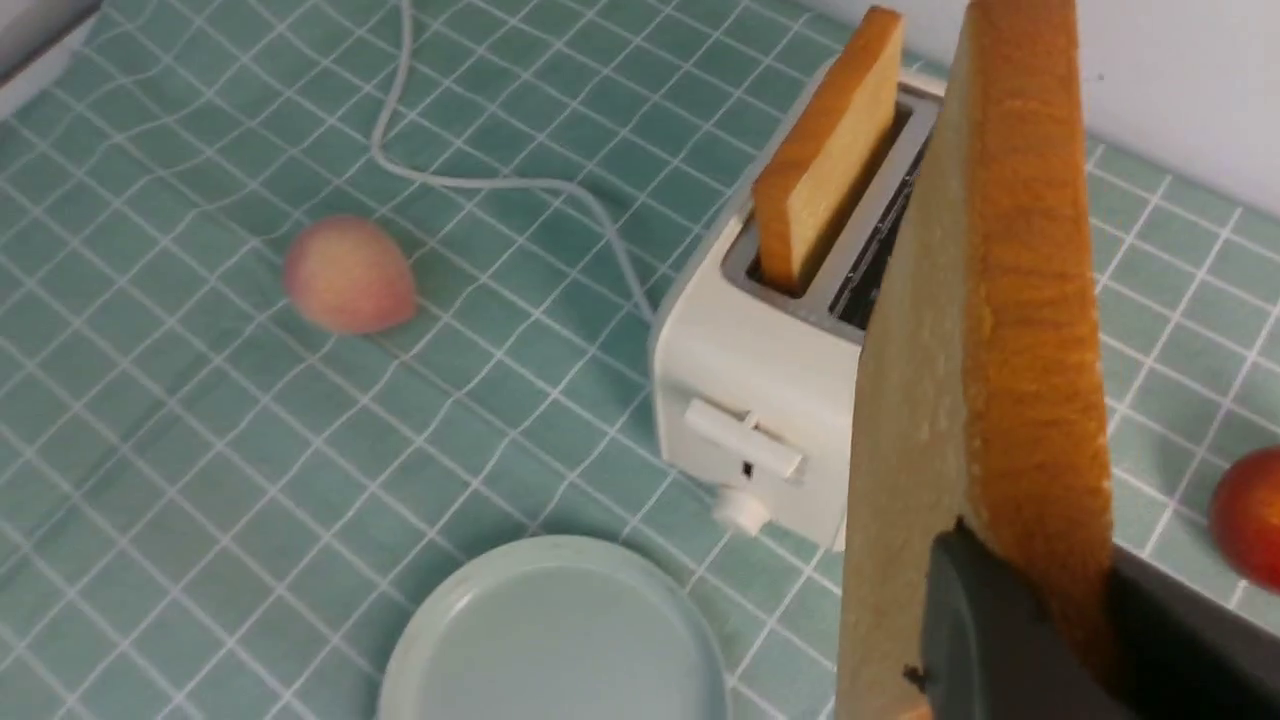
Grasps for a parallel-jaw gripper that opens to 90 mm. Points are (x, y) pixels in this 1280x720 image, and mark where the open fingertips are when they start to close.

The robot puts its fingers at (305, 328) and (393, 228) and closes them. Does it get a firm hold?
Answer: Yes

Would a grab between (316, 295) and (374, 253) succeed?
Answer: No

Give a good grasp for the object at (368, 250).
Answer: [[286, 316], [409, 243]]

